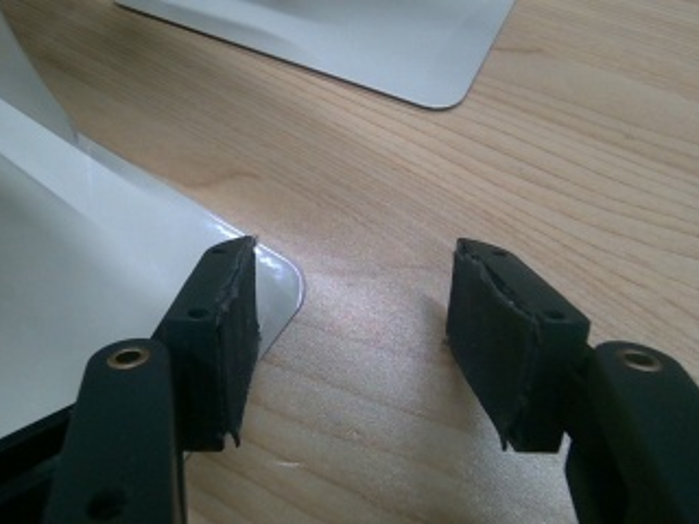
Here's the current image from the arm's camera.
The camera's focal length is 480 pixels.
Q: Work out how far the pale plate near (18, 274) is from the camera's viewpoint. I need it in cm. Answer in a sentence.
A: The pale plate near (18, 274) sits 11.3 cm from the camera.
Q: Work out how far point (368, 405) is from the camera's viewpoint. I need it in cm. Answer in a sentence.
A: Point (368, 405) sits 10.2 cm from the camera.
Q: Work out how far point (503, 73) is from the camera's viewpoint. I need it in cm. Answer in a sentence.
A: Point (503, 73) sits 15.7 cm from the camera.
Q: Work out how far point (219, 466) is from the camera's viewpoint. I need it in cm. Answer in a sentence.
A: Point (219, 466) sits 9.5 cm from the camera.
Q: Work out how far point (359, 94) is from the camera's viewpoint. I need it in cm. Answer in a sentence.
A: Point (359, 94) sits 14.9 cm from the camera.
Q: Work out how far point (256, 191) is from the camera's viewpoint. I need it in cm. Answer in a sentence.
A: Point (256, 191) sits 12.9 cm from the camera.
